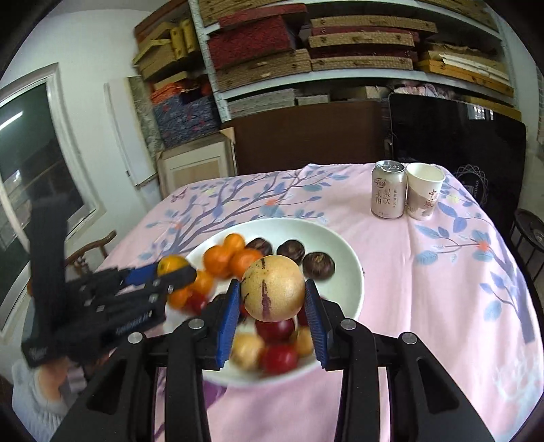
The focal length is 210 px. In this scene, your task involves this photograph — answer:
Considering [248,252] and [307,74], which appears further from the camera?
[307,74]

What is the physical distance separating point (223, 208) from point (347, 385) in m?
0.461

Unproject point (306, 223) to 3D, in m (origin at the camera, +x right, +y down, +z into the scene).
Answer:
(0.050, -0.013, 0.313)

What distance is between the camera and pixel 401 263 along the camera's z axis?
245mm

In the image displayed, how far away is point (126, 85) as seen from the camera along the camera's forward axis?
909 mm

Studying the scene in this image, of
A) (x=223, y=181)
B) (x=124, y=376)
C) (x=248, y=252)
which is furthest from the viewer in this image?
(x=223, y=181)

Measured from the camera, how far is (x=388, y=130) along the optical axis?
2.750 ft

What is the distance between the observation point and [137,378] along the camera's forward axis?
0.045 metres

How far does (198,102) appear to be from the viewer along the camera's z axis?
111.2 centimetres

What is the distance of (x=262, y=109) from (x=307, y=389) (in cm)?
121.0

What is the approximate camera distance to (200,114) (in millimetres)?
1157

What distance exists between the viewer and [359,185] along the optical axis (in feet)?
1.397

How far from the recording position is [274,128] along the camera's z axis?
1.019m

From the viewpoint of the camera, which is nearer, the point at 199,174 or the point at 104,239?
the point at 104,239

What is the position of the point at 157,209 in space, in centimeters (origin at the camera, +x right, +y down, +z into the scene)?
(-35.8, -7.0, 57.6)

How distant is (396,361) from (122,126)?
1.608 m

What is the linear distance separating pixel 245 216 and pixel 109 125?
51.33 inches

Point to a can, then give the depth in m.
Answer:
(388, 189), 0.294 m
